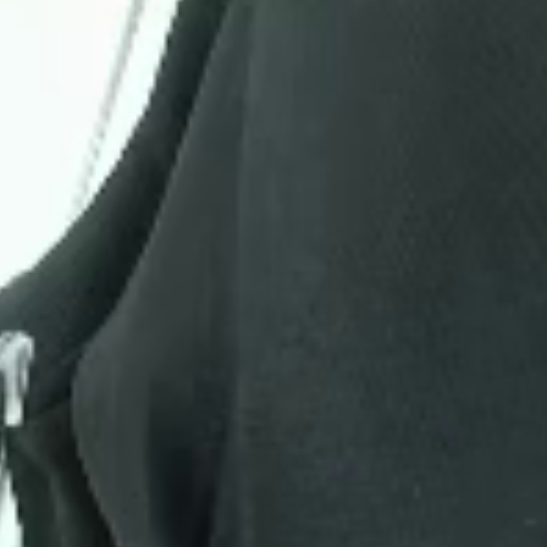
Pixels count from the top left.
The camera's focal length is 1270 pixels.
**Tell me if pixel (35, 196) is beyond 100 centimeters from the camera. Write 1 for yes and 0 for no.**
0

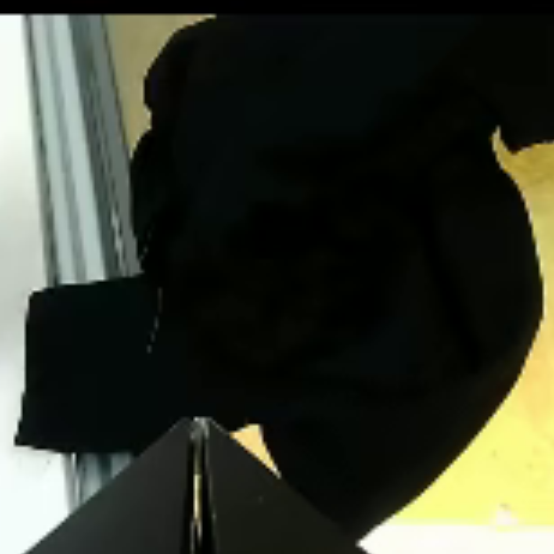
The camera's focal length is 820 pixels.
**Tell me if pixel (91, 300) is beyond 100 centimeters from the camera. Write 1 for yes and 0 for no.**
0

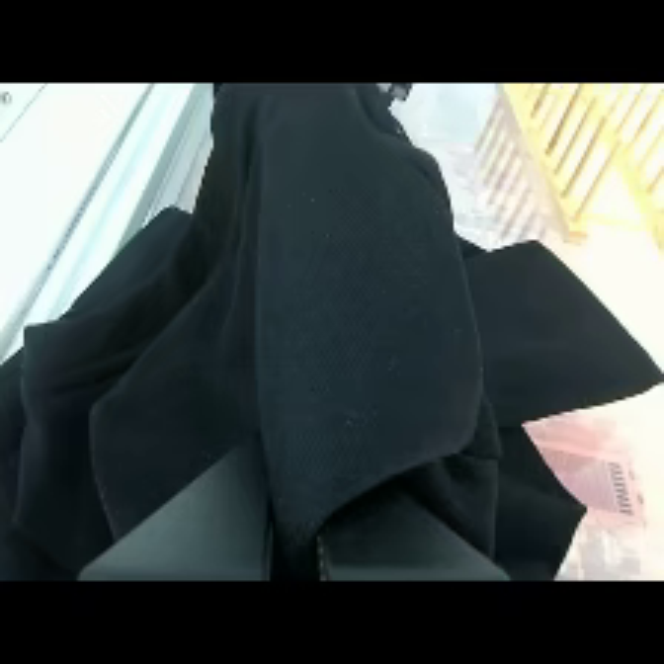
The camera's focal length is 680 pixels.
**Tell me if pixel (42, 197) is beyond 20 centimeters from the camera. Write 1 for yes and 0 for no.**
1

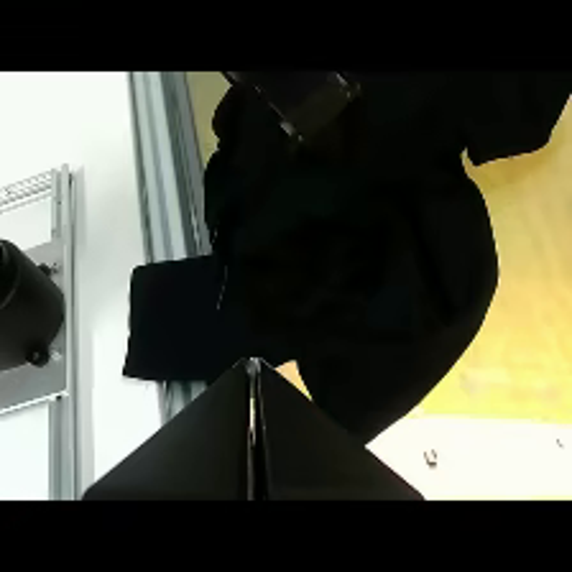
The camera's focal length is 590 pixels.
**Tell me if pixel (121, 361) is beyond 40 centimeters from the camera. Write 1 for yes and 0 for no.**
1

